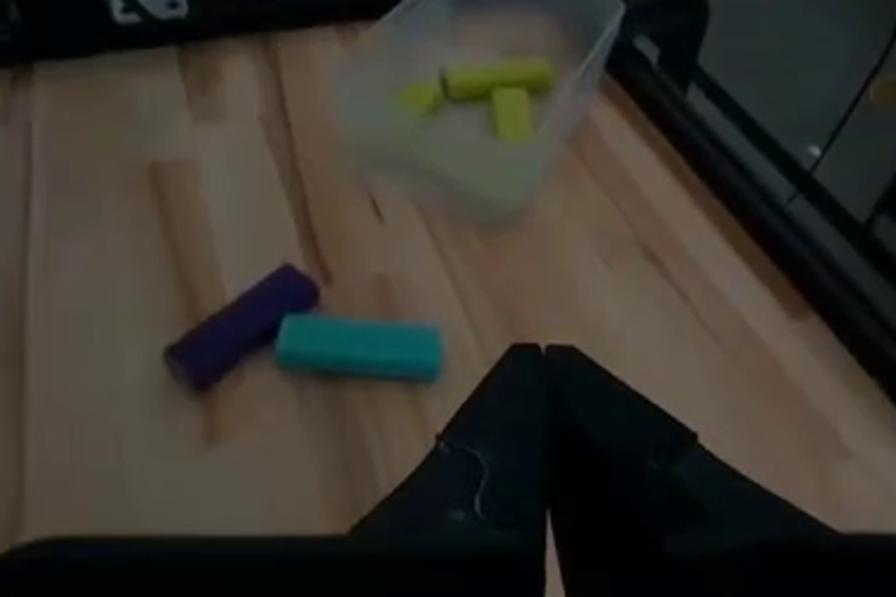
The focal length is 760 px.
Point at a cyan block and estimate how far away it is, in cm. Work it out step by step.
Pixel: (358, 348)
Edges: (276, 340), (441, 354)
Size in the image = sqrt((441 - 276)**2 + (354 - 340)**2) = 166 px
True size ~ 7.6 cm
Depth = focal length * true size / size in the image = 760 * 7.6 / 166 = 34.8 cm
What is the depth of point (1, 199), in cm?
42.1
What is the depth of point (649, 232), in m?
0.438
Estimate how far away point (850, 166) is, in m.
1.849
